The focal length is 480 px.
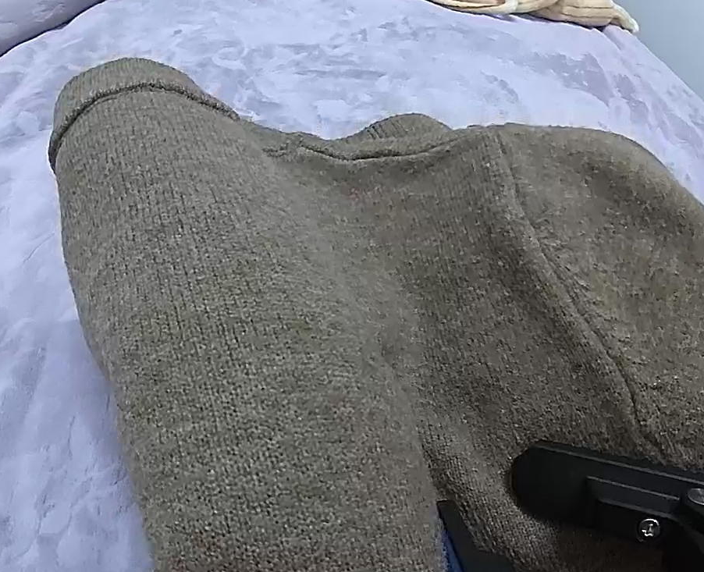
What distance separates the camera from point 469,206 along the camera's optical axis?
0.146 metres

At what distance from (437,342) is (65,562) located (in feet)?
0.534

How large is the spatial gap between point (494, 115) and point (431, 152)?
0.925 feet

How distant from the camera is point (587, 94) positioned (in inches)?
19.51

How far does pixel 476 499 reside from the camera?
0.104m

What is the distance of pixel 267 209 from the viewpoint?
113 millimetres

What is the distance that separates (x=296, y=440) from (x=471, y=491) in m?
0.052

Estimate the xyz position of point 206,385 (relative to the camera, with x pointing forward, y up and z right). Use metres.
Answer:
(0.079, -0.017, -0.025)

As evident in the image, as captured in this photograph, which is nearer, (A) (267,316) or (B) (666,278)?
(A) (267,316)

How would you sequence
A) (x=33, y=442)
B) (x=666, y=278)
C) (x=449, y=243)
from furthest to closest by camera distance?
(x=33, y=442) → (x=449, y=243) → (x=666, y=278)

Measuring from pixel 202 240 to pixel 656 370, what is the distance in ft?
0.356

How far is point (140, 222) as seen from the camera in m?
0.096

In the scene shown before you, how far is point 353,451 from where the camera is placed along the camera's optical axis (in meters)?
0.082

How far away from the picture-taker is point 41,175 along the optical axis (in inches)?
10.92

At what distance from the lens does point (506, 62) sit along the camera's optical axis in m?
0.477

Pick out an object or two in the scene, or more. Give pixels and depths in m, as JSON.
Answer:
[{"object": "olive-brown knitted garment", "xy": [299, 341], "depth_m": 0.092}]

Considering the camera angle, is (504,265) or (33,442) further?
(33,442)

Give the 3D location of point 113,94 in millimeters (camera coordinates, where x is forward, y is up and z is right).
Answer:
(122, 60, -67)
